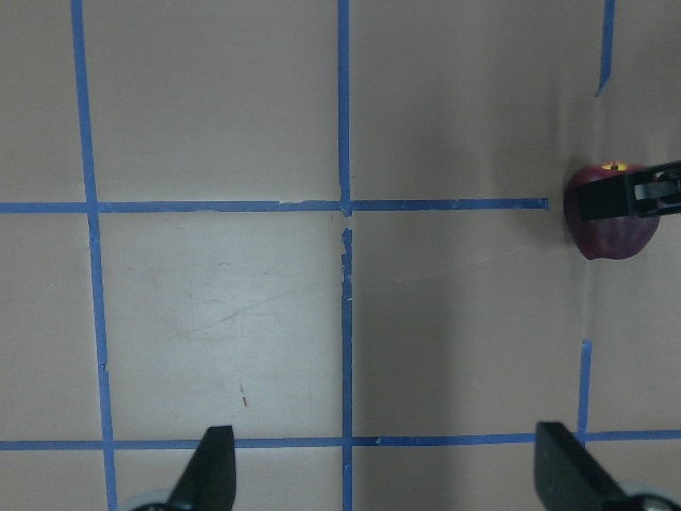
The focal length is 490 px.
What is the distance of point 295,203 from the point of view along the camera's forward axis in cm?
46.7

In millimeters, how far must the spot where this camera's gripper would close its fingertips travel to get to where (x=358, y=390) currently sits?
342

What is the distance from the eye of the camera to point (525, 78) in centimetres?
45.5

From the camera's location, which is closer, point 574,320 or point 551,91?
point 551,91

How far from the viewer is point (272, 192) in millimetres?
465

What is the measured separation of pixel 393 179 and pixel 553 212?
0.16 meters

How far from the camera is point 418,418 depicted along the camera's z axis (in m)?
0.50

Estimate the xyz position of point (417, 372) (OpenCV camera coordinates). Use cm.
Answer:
(7.4, 11.4, 49.2)

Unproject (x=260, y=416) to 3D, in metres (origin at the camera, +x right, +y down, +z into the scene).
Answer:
(-0.083, 0.160, 0.495)

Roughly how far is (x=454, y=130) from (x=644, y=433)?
367 mm

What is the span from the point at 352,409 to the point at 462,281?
0.551 ft

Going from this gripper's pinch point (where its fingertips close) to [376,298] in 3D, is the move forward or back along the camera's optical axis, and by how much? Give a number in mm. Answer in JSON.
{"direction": "forward", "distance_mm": 321}

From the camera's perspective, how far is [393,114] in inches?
18.02

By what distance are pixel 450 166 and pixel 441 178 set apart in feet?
0.05

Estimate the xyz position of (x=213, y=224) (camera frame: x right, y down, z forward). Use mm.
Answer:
(-123, -32, 468)

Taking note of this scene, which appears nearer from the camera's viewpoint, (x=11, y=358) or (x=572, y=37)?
(x=572, y=37)

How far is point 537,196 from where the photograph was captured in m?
0.47

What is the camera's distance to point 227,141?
18.02 inches

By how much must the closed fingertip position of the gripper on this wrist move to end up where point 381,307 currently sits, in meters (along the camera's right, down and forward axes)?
(0.025, -0.009, 0.322)

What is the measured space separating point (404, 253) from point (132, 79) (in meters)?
0.30

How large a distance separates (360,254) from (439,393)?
0.16 meters

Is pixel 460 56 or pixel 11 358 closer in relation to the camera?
pixel 460 56

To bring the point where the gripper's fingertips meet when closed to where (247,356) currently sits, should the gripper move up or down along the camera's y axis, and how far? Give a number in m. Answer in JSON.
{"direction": "down", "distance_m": 0.040}

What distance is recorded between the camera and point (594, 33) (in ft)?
1.48

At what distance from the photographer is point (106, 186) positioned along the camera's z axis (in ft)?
1.51
